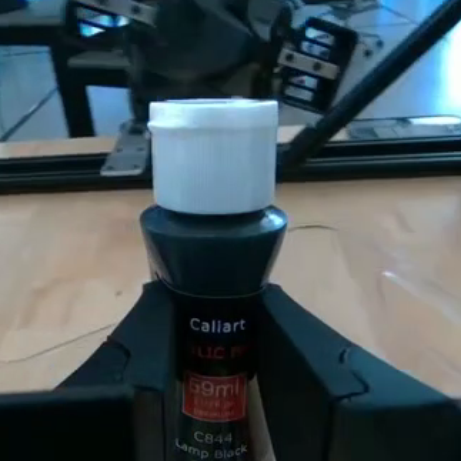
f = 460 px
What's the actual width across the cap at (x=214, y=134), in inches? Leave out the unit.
0.9
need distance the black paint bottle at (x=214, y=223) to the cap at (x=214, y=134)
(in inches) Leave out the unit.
0.6
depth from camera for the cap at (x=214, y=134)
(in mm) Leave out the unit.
82
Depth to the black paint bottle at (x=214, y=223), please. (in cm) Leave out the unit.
8.6
